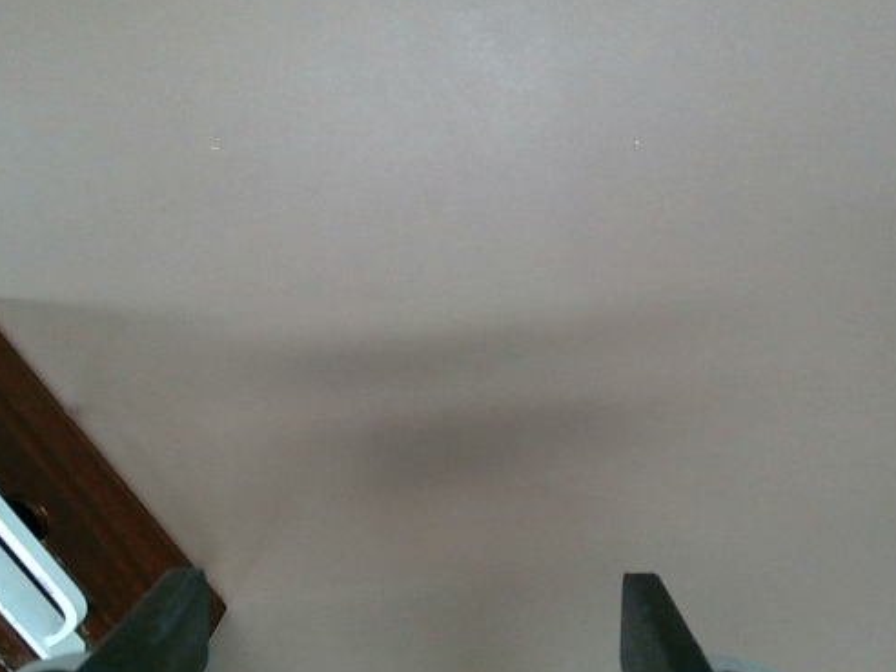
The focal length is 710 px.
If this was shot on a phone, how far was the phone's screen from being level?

15°

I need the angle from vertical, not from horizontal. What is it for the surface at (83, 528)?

4°

